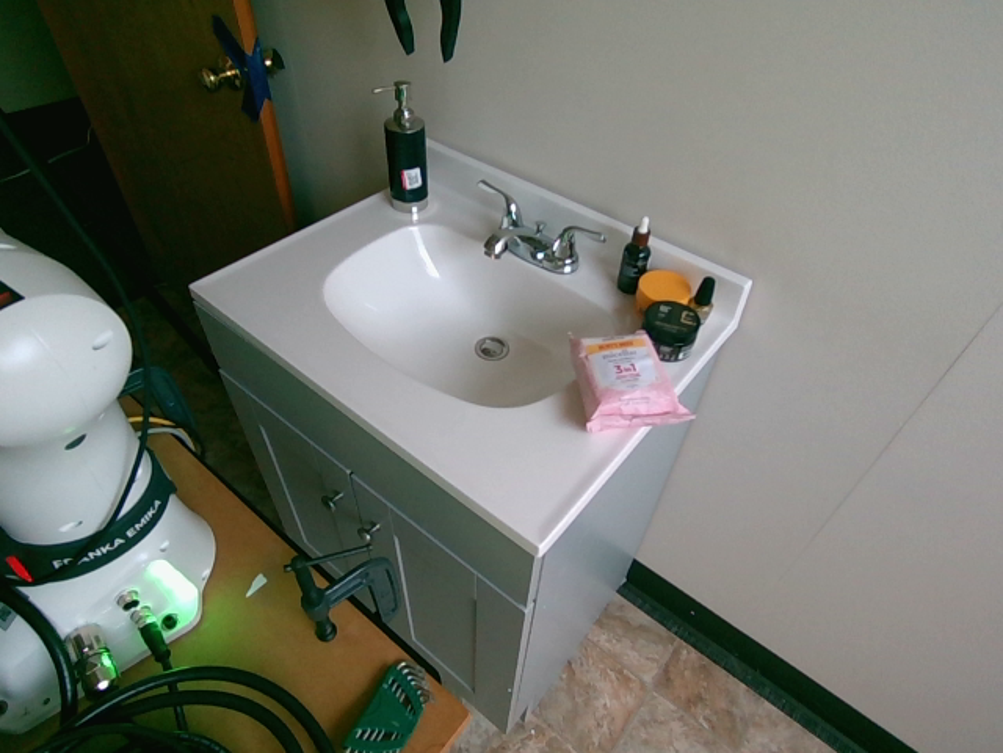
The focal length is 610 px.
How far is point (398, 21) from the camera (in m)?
0.799
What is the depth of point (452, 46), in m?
0.789
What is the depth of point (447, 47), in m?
0.785
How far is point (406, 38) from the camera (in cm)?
82.0
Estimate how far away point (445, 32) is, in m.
0.772
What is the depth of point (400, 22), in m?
0.800
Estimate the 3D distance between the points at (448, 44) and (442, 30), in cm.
1.7
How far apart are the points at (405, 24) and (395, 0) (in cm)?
3.1
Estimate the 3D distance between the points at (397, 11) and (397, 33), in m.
0.027
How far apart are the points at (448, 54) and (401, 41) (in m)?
0.075
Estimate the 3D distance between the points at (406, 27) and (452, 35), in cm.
7.8
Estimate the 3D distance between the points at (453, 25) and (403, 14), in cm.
7.9
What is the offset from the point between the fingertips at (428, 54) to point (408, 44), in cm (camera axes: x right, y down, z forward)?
-2.8, -1.6, 0.7
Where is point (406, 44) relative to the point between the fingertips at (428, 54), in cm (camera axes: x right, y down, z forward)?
-3.0, -1.5, 0.5
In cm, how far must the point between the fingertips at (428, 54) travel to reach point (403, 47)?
3.5
